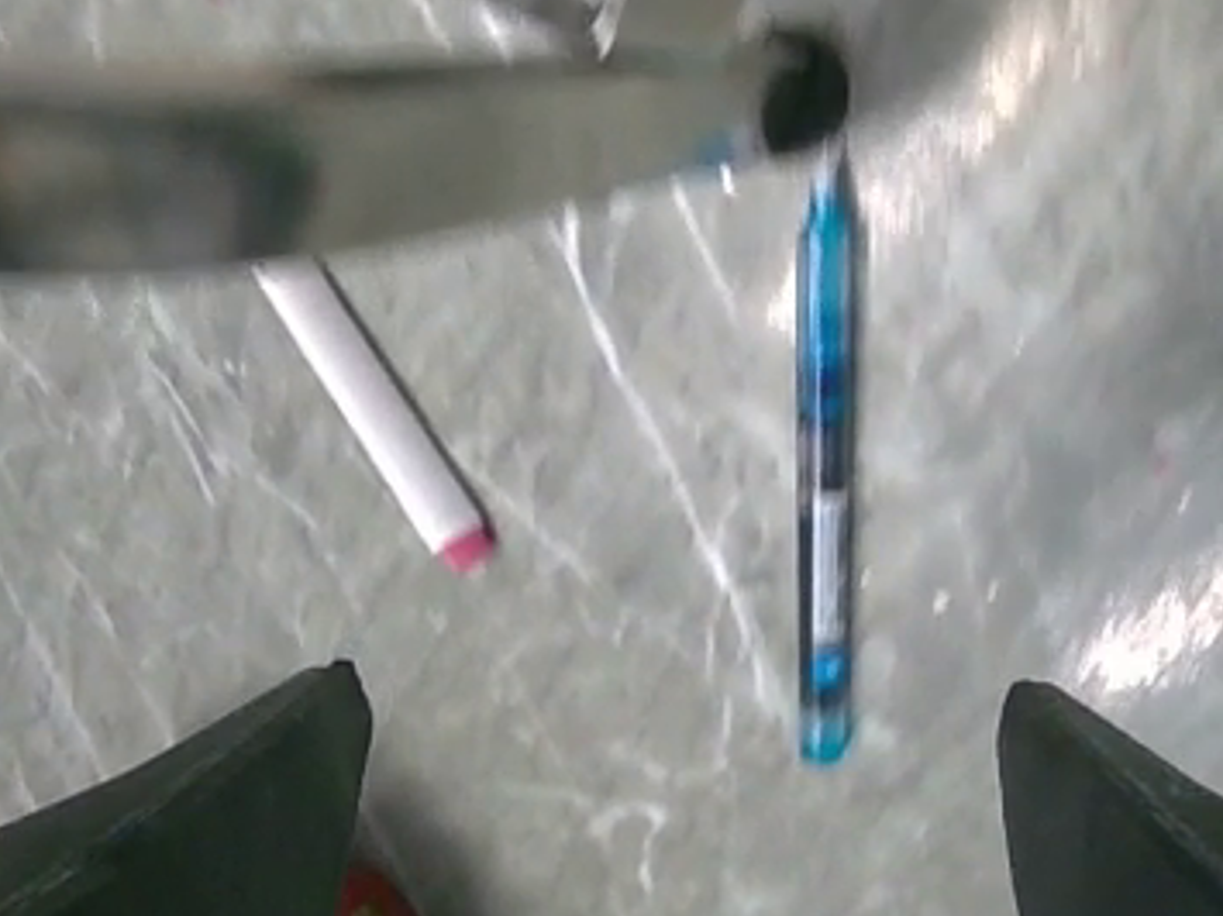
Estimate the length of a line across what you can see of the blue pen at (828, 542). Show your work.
True size ≈ 12.0 cm
Endpoints: (828, 160), (828, 762)
Apparent size = 762 − 160 = 602 px
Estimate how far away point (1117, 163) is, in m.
0.221
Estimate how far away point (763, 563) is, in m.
0.279
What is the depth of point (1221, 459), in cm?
23.1
